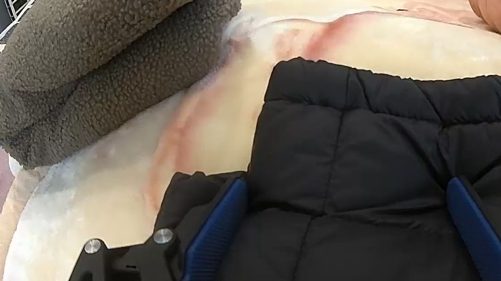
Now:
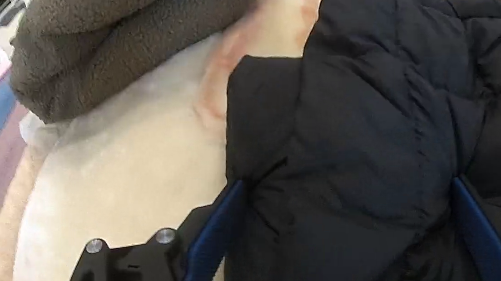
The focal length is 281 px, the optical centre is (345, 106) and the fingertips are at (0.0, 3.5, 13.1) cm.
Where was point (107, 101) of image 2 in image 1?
[78, 154]
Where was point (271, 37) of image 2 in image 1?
[228, 109]
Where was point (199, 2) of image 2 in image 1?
[153, 63]
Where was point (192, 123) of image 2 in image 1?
[138, 207]
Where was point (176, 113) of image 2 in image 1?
[127, 191]
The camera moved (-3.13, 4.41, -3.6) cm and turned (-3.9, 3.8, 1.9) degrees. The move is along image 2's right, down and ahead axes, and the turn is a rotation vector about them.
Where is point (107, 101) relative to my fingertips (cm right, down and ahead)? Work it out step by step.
Match in image 1: (78, 154)
Lens distortion: too large to triangulate
Depth by eye ≈ 16.5 cm
Right of the camera ≈ -19.1 cm
Down from the camera ≈ -0.4 cm
From the fingertips = (right, down, depth) − fingertips = (-19.1, -0.4, 16.5) − (0.0, 3.5, 13.1) = (-19.1, -3.9, 3.4) cm
Between the fingers? no
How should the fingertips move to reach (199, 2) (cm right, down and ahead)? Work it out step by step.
Match in image 1: (153, 63)
Lens distortion: too large to triangulate
Depth by eye ≈ 18.4 cm
Right of the camera ≈ -11.2 cm
Down from the camera ≈ -7.9 cm
From the fingertips = (right, down, depth) − fingertips = (-11.2, -7.9, 18.4) − (0.0, 3.5, 13.1) = (-11.2, -11.4, 5.3) cm
Between the fingers? no
